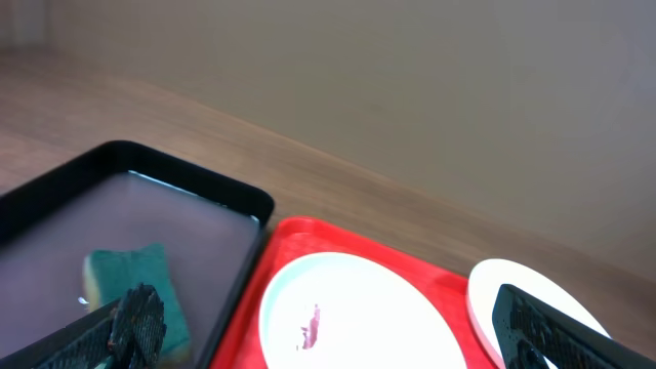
Query: Camera distance of the point at x=231, y=169 in millimeters?
Result: 450
Query: Camera distance of the point at x=308, y=139 in millimeters?
Result: 613
Query: Camera distance of the point at x=555, y=149 in millimeters?
Result: 583
Query: Camera distance of the point at x=570, y=21 in millimeters?
Result: 494
Query: Camera distance of the point at x=60, y=271 in millimeters?
Result: 244
